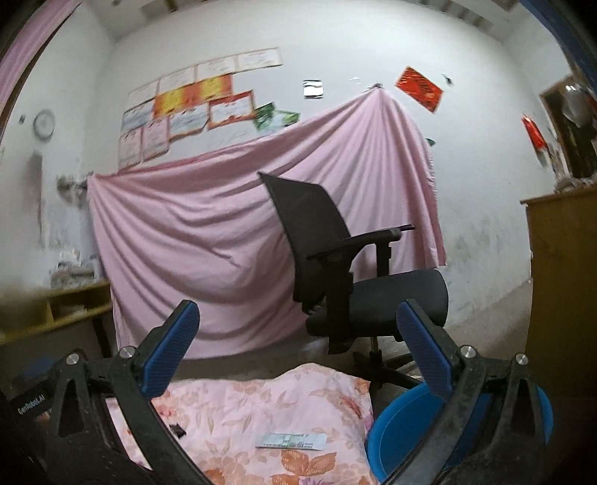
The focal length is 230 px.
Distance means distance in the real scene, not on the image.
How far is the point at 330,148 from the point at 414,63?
1146 mm

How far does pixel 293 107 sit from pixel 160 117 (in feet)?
2.77

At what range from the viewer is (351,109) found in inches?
44.07

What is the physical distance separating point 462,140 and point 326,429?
1750mm

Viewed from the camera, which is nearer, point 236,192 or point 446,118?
point 236,192

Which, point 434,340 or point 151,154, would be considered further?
point 151,154

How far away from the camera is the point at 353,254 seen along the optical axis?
50.2 centimetres

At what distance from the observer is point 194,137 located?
3.671 feet

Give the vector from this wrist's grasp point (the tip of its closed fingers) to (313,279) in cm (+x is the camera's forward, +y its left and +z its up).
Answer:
(56.6, -5.8, -9.2)

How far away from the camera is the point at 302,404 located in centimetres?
24.4

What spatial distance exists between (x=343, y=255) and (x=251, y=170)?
0.74m

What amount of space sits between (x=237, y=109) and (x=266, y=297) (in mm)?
1031

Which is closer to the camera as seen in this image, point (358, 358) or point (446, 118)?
point (358, 358)

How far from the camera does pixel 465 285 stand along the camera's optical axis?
1148 mm

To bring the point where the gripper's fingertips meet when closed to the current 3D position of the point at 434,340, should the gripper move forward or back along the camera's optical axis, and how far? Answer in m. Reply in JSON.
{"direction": "back", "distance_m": 0.063}

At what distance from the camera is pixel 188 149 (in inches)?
43.91

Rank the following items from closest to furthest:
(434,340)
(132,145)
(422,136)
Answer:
(434,340)
(422,136)
(132,145)

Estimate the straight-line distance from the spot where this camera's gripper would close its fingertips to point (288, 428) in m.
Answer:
0.20

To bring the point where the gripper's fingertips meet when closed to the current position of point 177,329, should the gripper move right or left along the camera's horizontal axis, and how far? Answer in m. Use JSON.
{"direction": "left", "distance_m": 0.049}

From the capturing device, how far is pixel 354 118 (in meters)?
1.12

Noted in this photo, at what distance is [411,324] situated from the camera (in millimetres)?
86

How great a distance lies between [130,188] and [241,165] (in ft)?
2.18

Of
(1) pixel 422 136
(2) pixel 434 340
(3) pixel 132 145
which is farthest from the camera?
(3) pixel 132 145

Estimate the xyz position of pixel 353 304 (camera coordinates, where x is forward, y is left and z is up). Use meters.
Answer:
(0.646, -0.174, -0.197)

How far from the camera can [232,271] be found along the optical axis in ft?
3.37

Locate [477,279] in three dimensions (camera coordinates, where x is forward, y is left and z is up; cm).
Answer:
(115.2, -122.4, -28.2)

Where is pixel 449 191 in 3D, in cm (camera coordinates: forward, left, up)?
(115.8, -95.3, 28.7)
